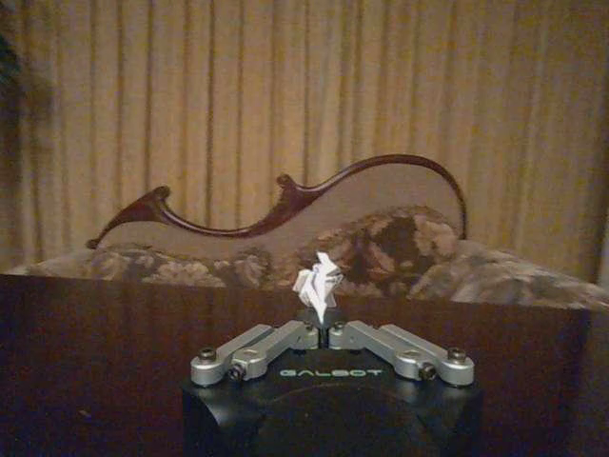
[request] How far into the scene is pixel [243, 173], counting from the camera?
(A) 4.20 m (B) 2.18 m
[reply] B
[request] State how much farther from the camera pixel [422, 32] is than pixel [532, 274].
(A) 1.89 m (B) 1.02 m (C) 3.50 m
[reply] B
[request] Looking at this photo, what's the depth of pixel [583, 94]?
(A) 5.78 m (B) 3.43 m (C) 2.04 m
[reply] C
